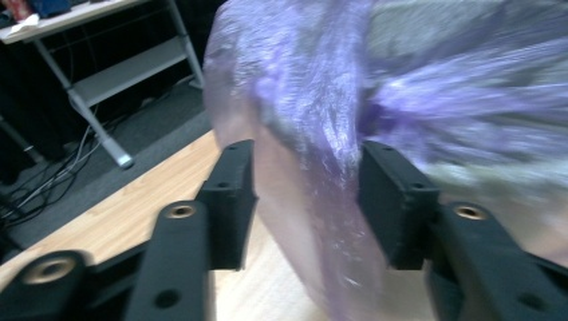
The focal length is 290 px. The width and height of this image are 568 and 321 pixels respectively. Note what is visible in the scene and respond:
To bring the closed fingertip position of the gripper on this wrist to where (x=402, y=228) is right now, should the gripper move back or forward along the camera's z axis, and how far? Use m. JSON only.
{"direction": "back", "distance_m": 0.035}

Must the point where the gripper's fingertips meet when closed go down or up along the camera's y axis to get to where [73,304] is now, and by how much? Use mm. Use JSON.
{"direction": "down", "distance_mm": 19}

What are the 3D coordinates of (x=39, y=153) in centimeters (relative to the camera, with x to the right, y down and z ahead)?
(-140.0, -4.3, 165.1)

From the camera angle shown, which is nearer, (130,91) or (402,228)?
(402,228)

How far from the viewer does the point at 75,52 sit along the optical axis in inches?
63.30

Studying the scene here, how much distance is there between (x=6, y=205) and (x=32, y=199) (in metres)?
0.308

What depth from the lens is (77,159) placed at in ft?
5.476

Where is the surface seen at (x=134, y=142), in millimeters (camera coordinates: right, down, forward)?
(-895, -109, 1734)

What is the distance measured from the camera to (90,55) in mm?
1666

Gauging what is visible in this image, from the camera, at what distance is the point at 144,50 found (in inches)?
73.35

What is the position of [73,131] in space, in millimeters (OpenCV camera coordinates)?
(-1281, -176, 1751)

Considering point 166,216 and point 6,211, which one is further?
point 6,211

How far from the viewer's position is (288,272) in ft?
0.971

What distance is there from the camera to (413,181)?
7.8 cm

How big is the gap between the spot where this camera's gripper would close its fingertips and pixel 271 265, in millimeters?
218

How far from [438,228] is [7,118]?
6.773ft

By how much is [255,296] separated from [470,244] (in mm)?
259

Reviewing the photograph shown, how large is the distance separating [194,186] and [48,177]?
1.657m

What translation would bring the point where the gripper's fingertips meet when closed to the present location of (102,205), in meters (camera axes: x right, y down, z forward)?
(-0.272, 0.057, 0.303)

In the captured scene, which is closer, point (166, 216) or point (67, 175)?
point (166, 216)

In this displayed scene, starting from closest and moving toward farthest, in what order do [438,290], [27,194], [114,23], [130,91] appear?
[438,290] → [27,194] → [114,23] → [130,91]

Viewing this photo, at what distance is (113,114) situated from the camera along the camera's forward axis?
1886 millimetres

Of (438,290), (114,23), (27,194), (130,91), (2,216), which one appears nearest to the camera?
(438,290)

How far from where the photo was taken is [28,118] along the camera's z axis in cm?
154.7

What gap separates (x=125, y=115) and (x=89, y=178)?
56.7 centimetres

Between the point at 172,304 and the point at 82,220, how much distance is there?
442mm

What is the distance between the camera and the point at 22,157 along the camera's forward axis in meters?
1.641
